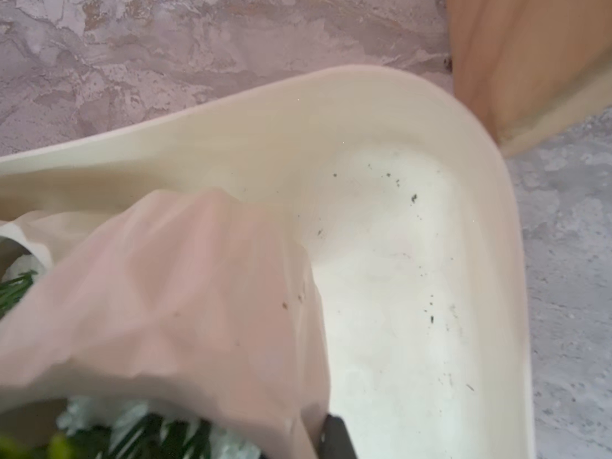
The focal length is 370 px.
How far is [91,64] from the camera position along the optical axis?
9.38 inches

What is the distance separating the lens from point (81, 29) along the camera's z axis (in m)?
0.240

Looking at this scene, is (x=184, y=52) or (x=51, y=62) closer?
(x=184, y=52)

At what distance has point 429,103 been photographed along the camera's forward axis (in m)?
0.110

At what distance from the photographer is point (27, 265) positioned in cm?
17.2

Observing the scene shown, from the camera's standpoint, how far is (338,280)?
0.640ft

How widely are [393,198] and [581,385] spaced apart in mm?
116

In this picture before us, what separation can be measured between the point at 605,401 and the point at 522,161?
0.107m

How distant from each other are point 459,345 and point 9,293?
205mm

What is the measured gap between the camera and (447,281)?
181 mm

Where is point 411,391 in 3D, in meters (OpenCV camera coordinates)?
(0.052, 0.076, 0.188)

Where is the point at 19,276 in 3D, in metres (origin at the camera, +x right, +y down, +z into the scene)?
(-0.132, 0.020, 0.170)

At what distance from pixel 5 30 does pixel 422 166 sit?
0.967 ft

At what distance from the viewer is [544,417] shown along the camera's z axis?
0.176 meters

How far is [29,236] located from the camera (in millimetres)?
150

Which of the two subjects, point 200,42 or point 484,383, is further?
point 200,42

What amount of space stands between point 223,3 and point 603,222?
0.717 ft

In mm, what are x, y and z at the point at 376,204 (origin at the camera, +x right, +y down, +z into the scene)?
(35, -12, 189)

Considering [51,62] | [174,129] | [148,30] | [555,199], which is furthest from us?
[51,62]

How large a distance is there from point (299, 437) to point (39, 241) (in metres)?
0.132

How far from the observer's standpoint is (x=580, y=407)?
172 millimetres

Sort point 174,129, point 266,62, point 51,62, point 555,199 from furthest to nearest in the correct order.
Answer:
point 51,62 > point 266,62 > point 555,199 > point 174,129

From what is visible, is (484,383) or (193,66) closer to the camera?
(484,383)
